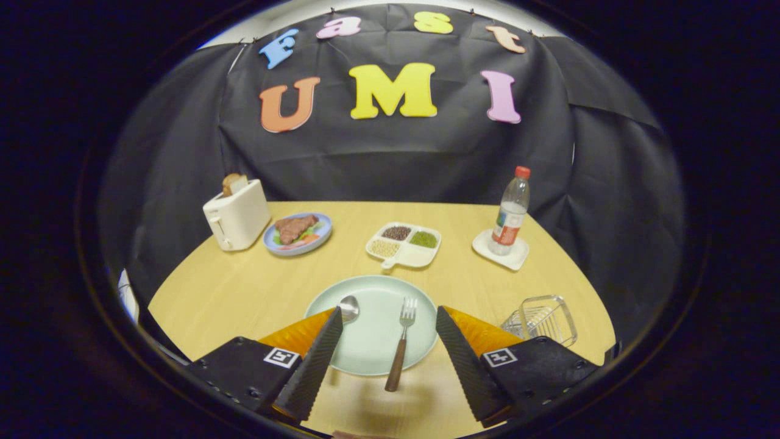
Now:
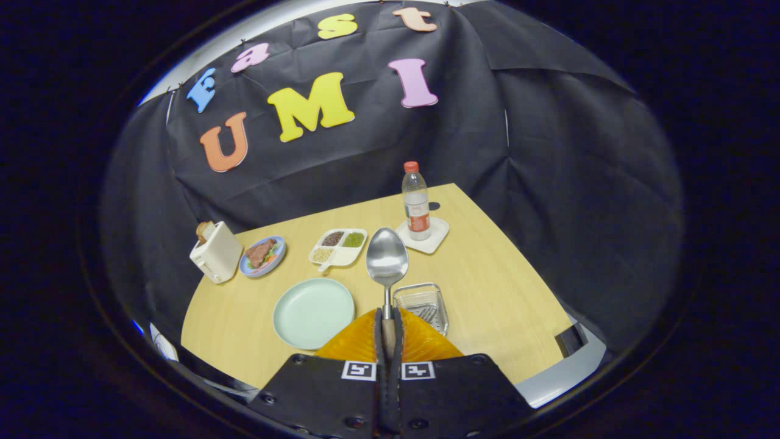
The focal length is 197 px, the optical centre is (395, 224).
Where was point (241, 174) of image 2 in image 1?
[293, 139]
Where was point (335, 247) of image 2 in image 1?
[402, 243]
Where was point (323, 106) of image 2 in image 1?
[407, 93]
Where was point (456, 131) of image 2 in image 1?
[529, 155]
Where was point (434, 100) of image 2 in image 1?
[517, 119]
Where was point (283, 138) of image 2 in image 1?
[354, 113]
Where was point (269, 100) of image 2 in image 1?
[351, 72]
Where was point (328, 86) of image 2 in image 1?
[417, 75]
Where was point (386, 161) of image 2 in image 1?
[456, 167]
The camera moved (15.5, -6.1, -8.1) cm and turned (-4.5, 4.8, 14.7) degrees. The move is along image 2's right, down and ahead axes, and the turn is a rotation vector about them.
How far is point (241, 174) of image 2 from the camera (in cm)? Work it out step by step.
Same point in image 1: (293, 139)
Lens distortion: too large to triangulate
Depth ≈ 70.5 cm
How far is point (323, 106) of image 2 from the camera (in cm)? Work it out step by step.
Same point in image 1: (407, 93)
Lens distortion: too large to triangulate
Depth ≈ 66.0 cm
